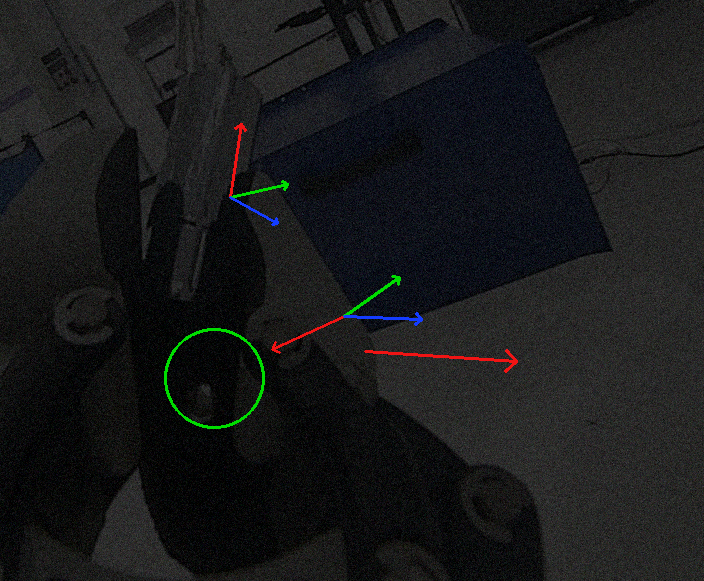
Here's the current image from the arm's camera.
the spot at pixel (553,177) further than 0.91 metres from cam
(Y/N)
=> N
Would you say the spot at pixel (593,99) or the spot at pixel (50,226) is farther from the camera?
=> spot at pixel (593,99)
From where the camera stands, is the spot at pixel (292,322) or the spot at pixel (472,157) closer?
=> spot at pixel (292,322)
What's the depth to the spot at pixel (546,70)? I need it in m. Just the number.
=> 3.786
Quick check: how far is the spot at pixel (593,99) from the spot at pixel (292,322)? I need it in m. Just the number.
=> 3.201
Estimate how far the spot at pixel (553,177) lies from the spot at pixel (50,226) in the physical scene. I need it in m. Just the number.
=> 0.647
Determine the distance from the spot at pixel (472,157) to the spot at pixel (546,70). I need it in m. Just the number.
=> 3.493
